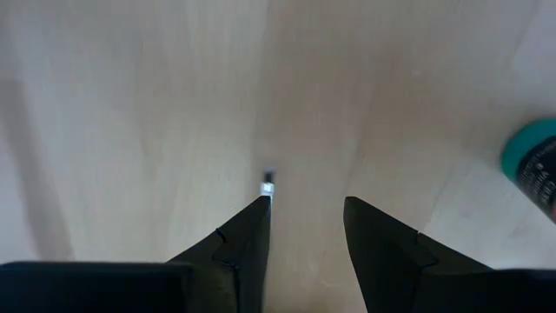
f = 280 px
[INFO] Own-frame vertical end effector shift toward the teal paint pot near x=527, y=160: up
[INFO] the teal paint pot near x=527, y=160 left-right relation to gripper: right
[INFO] camera-to-teal paint pot near x=527, y=160 distance (cm): 11.3
